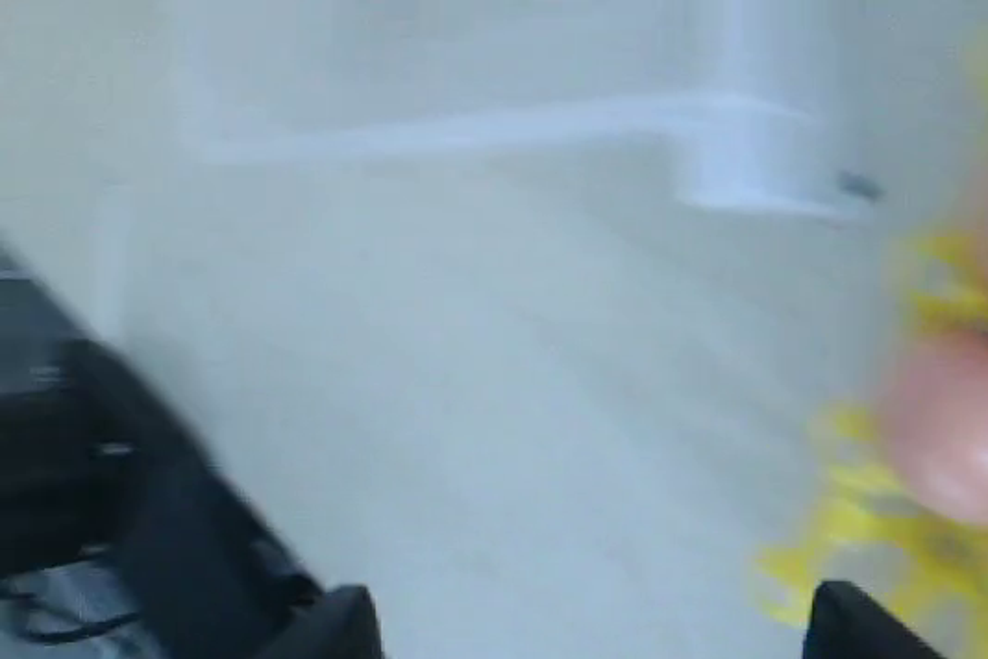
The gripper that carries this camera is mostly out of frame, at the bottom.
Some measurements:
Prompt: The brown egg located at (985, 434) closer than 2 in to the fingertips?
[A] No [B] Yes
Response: [A]

